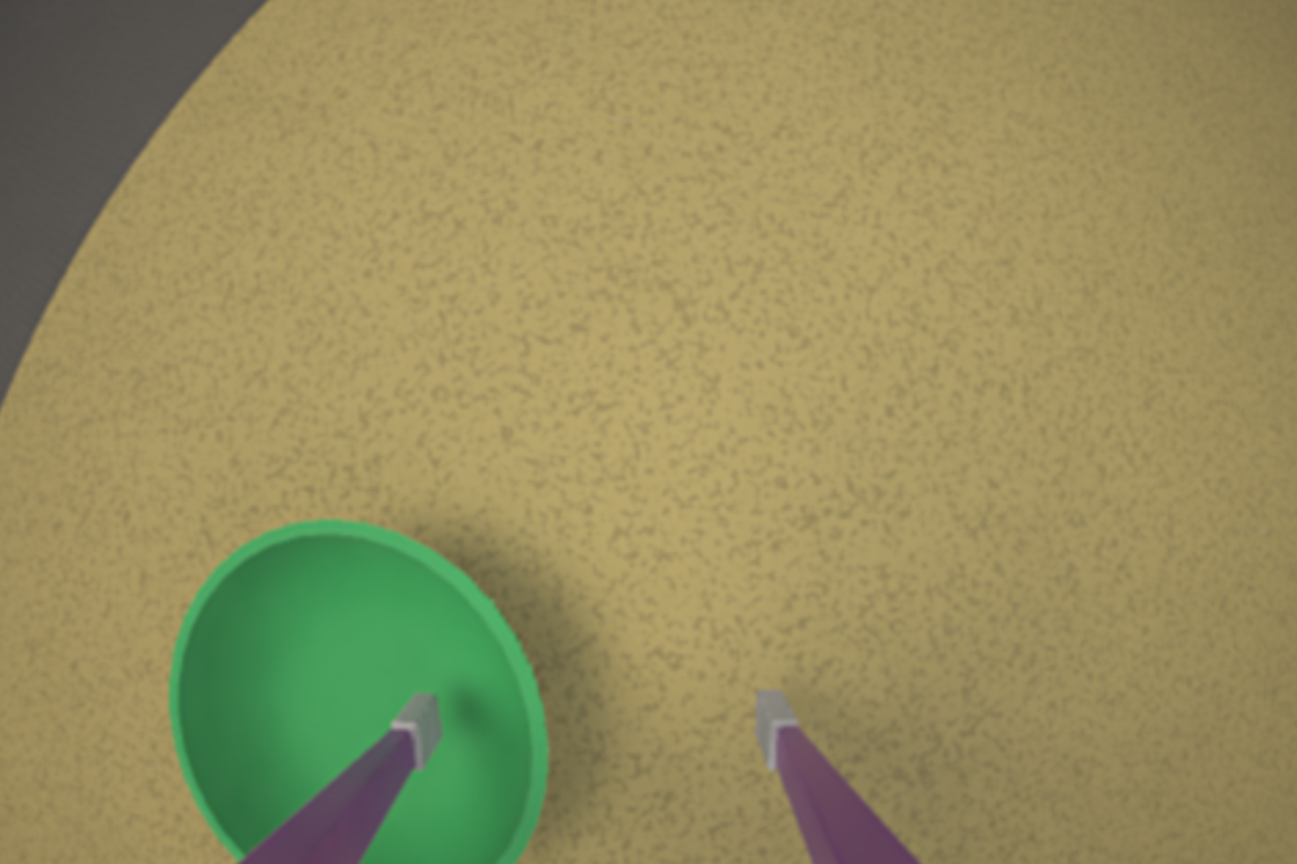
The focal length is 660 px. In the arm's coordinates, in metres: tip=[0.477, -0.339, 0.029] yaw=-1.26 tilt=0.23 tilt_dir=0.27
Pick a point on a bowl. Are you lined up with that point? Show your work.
Bowl: pixel (332, 683)
Spot straight below the gripper: (599, 703)
Error right in the image: about -0.064 m
Error up in the image: about 0.004 m
Image right, in the arm's axes = (cos(yaw), sin(yaw)) = (cos(-1.26), sin(-1.26)) = (0.306, -0.952)
Image up, in the arm's axes = (-sin(yaw), cos(yaw)) = (0.952, 0.306)
Move = error right * image right + error up * image up = -0.064 * (0.306, -0.952) + 0.004 * (0.952, 0.306) = (-0.016, 0.062) m
Target = tip + move = (0.477, -0.339) + (-0.016, 0.062) = (0.461, -0.277) m
Length of the move = sqrt((-0.016)^2 + 0.062^2) = 0.064 m
Lined up (within 0.02 m)? 0.064 >= 0.02, so no
